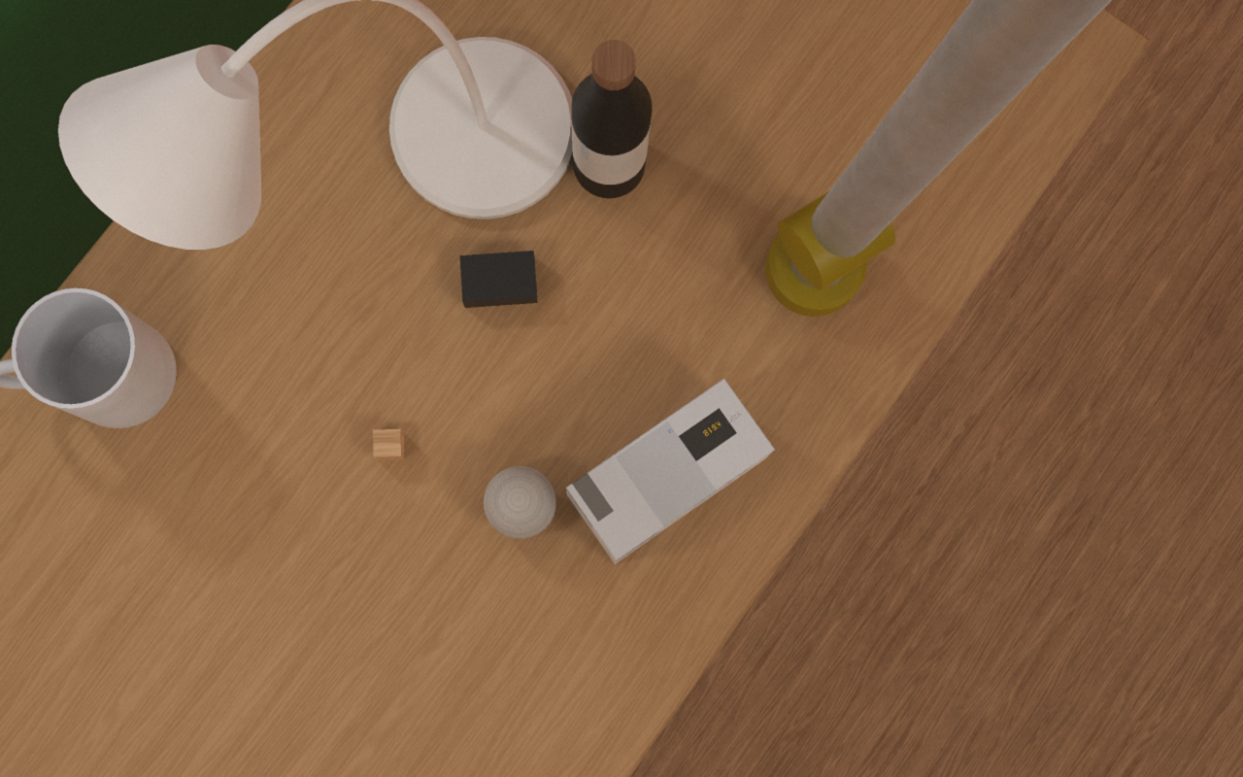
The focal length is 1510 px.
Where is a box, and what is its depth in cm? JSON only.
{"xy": [669, 470], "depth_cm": 113.8}
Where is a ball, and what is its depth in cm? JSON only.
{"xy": [520, 502], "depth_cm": 114.9}
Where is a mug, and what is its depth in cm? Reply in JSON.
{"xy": [90, 359], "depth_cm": 121.2}
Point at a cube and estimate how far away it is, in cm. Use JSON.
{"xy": [387, 444], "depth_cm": 118.9}
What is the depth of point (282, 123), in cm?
125.0
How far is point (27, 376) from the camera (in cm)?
111.3
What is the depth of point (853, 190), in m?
0.96
